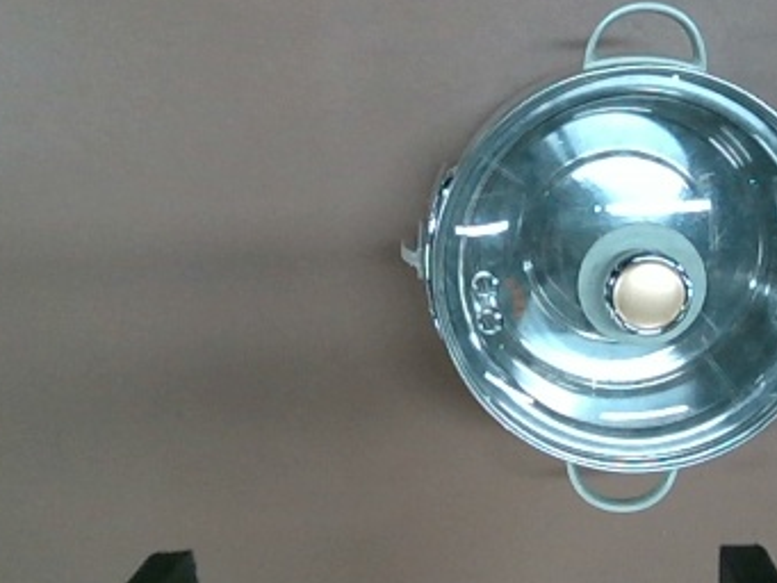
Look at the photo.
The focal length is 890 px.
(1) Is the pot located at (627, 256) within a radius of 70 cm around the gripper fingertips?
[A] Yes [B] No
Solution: [A]
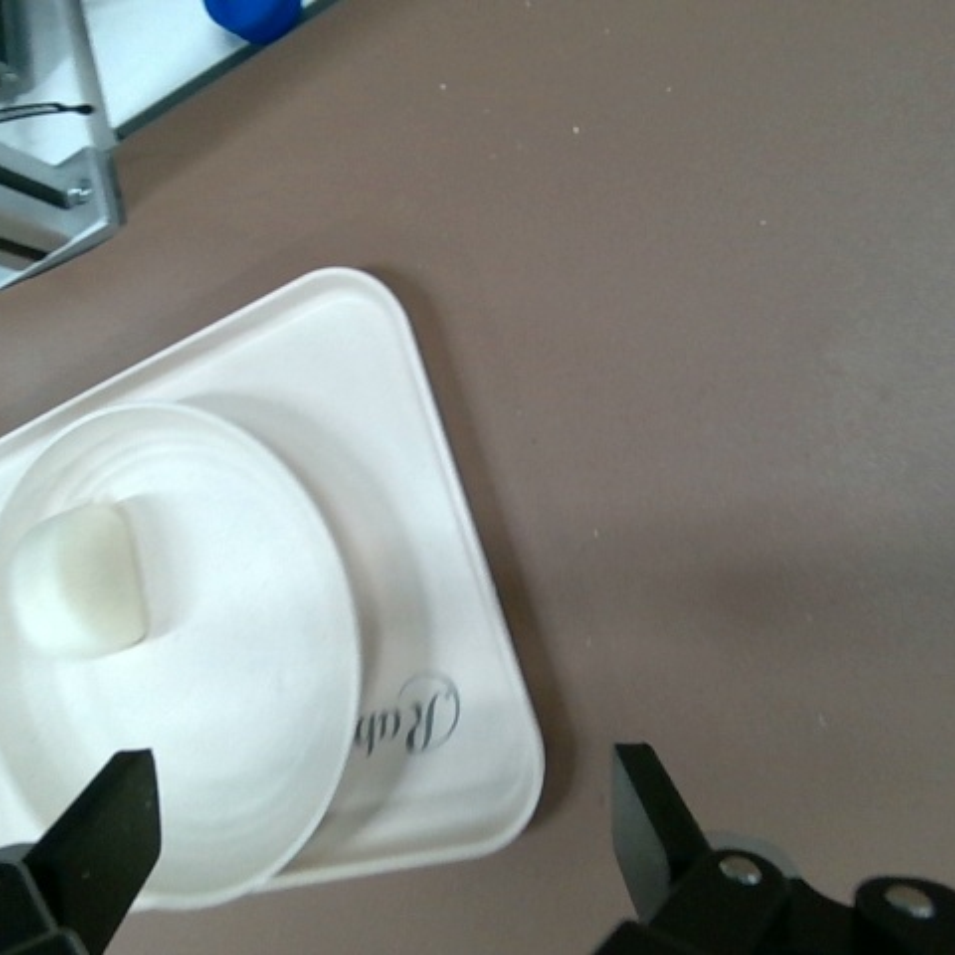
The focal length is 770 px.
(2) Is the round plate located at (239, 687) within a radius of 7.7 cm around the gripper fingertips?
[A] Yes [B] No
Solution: [B]
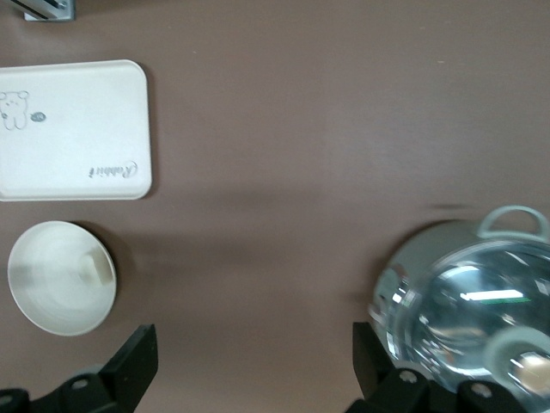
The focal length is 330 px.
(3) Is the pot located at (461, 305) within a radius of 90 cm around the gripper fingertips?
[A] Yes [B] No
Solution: [A]
